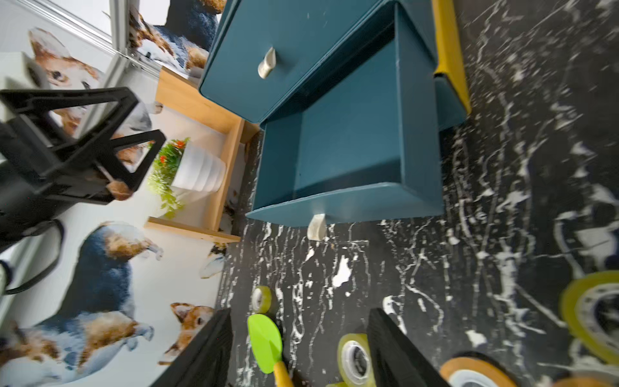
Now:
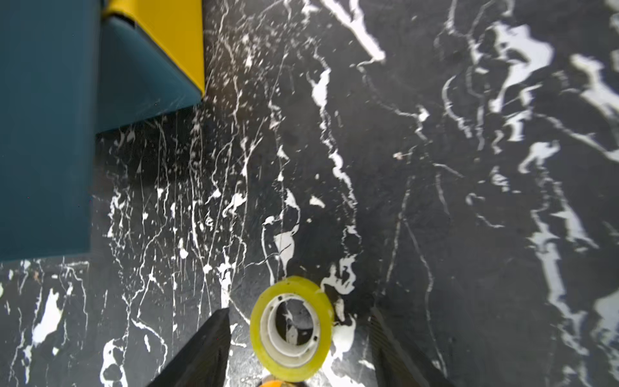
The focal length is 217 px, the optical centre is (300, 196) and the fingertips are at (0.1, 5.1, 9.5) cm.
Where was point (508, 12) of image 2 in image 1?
out of view
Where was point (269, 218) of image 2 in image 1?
[567, 213]
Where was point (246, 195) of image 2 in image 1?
[529, 192]
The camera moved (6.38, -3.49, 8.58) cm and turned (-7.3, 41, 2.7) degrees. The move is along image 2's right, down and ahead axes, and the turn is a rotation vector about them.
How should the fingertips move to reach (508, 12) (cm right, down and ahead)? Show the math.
Same point in image 1: out of view, so can't triangulate
Estimated depth ≈ 14.1 cm
Right of the camera ≈ 13.6 cm
Down from the camera ≈ -11.1 cm
Offset = (right, down, depth) − fingertips = (13.6, -11.1, 14.1) − (0.1, 5.1, 9.5) = (13.5, -16.2, 4.6) cm
Is that point where the fingertips would close? no
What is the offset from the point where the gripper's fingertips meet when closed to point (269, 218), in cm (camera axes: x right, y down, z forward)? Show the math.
Same point in image 1: (567, 213)
Lens distortion: small
Corrected for the turn = (567, 213) rotated by (7.3, -41, -2.7) degrees = (338, 178)
Parallax in x = 338 − 269 = 69 px
Pixels from centre = 338 − 300 = 38 px
Depth = (focal length × move right − pixels from centre × move ahead) / parallax = (217 × 6.38 − 38 × 8.58) / 69 = (1384.46 − 326.04) / 69 = 1058.42 / 69 = 15.3 cm
Right of the camera = (x − centre x) × depth / focal length = (269 − 300) × 15.3 / 217 = -2.2 cm
Down from the camera = (y − centre y) × depth / focal length = (218 − 196) × 15.3 / 217 = 1.6 cm
Offset = (right, down, depth) − fingertips = (-2.2, 1.6, 15.3) − (0.1, 5.1, 9.5) = (-2.3, -3.5, 5.8) cm
Is that point where the fingertips would close? no
